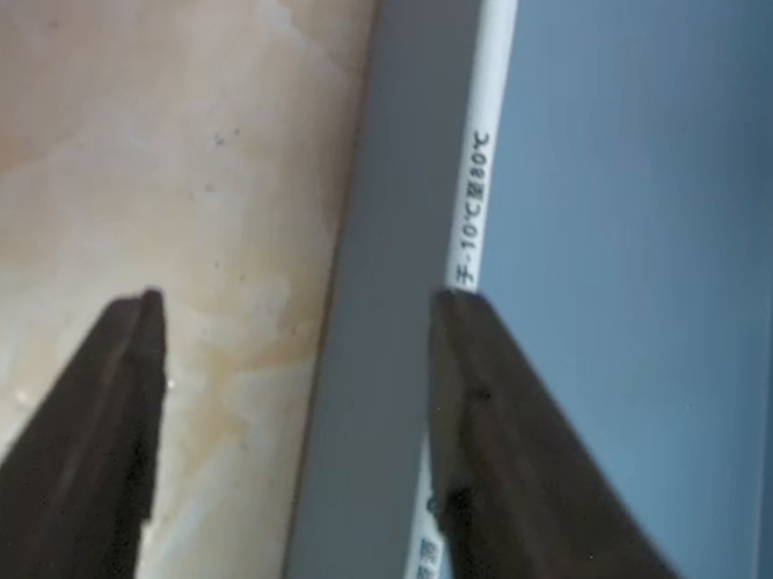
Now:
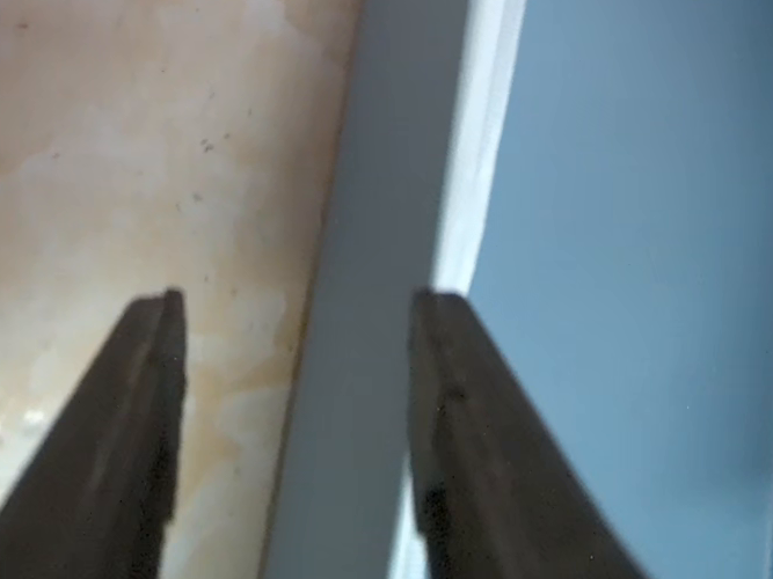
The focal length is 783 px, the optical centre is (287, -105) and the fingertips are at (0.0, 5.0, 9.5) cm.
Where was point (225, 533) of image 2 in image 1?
[236, 504]
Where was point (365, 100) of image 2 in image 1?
[380, 104]
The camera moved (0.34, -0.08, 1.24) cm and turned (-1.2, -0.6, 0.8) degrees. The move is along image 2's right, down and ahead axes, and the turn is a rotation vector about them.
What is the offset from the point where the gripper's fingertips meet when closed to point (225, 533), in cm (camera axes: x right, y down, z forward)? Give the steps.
Same point in image 1: (236, 504)
Lens distortion: small
Corrected for the turn = (236, 504) rotated by (1.2, 0.6, -0.8) degrees = (253, 478)
Shift in y = 478 - 533 = -55 px
Pixels from centre = 478 - (-105) = 583 px
Depth = (focal length * move down - pixels from centre * move ahead) / shift = (783 * (-0.08) - 583 * 1.24) / (-55) = (-62.64 - 722.92) / (-55) = -785.56 / (-55) = 14.3 cm
Right of the camera ≈ -1.1 cm
Down from the camera ≈ 11.0 cm
From the fingertips = (right, down, depth) - fingertips = (-1.1, 11.0, 14.3) - (0.0, 5.0, 9.5) = (-1.1, 6.0, 4.8) cm
Between the fingers? no
